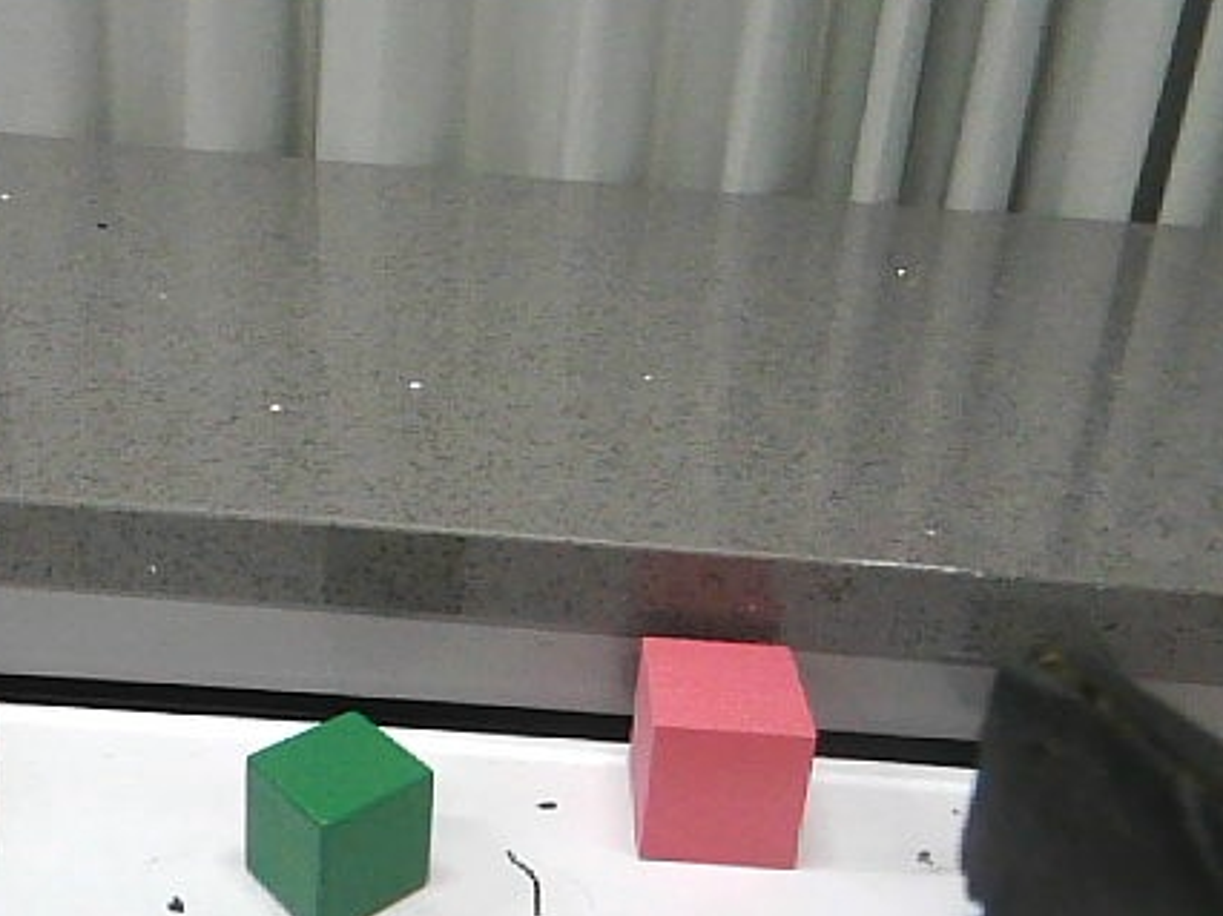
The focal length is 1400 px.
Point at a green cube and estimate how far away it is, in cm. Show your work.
Location: (334, 799)
Opposite edges: (248, 866), (431, 775)
Apparent size = √((431 - 248)² + (866 - 775)²) = 204 px
True size ≈ 7.5 cm
Depth = focal length · true size / apparent size = 1400 · 7.5 / 204 = 51.5 cm
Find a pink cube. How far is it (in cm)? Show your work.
Location: (724, 733)
Opposite edges: (714, 860), (731, 645)
Apparent size = √((731 - 714)² + (860 - 645)²) = 216 px
True size ≈ 8.0 cm
Depth = focal length · true size / apparent size = 1400 · 8.0 / 216 = 51.9 cm
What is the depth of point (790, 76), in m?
1.123
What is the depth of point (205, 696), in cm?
59.9
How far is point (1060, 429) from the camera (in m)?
0.709
